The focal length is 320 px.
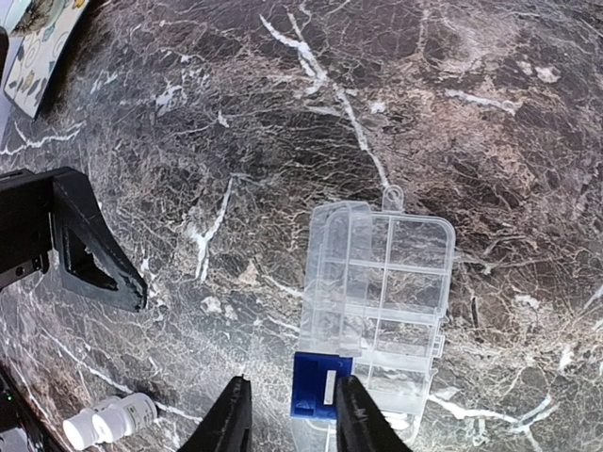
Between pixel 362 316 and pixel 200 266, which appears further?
pixel 200 266

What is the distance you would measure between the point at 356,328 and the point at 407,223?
64 millimetres

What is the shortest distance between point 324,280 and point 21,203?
0.549 ft

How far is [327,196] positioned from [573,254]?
5.77 inches

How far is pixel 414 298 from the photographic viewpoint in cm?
16.2

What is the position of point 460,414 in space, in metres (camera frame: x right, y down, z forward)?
(0.097, 0.109, 0.148)

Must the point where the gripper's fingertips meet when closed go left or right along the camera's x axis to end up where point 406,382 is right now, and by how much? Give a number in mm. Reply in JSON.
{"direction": "right", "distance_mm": 64}

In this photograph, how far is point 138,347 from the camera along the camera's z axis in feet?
0.758

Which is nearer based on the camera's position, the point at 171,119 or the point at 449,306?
the point at 449,306

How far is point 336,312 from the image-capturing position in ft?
0.578

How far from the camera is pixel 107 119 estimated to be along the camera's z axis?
25.2cm

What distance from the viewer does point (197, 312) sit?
20.9 centimetres

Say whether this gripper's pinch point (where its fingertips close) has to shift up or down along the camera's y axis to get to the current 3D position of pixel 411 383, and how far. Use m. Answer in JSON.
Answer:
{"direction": "down", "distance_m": 0.037}

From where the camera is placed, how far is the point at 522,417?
13.4 centimetres

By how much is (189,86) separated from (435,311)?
22.3 centimetres

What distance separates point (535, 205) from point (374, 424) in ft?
0.475

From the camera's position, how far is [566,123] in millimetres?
131

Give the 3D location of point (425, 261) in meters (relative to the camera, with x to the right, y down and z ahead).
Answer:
(0.070, 0.018, 0.160)

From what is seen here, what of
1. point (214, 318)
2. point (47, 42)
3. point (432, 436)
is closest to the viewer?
point (432, 436)

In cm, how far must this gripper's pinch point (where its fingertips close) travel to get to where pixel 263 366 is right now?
10.6

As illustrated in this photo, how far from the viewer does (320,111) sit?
0.183 m

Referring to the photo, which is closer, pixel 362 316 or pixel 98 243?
pixel 98 243

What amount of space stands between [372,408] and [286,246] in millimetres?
124

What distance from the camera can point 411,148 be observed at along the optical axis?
6.46 inches

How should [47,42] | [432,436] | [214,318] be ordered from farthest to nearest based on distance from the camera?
[47,42] > [214,318] > [432,436]

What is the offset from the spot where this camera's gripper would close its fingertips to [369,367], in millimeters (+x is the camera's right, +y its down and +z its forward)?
(43, 28, 75)

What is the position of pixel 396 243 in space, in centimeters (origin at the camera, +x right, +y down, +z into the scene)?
(5.5, 0.9, 16.6)
